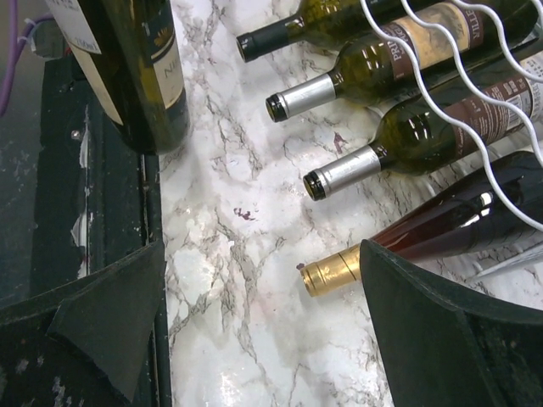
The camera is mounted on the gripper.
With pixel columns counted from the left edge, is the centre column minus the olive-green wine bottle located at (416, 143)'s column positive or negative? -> Negative
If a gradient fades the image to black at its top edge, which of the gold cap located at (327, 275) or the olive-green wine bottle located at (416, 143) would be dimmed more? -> The olive-green wine bottle
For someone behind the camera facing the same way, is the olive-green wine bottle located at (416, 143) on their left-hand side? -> No
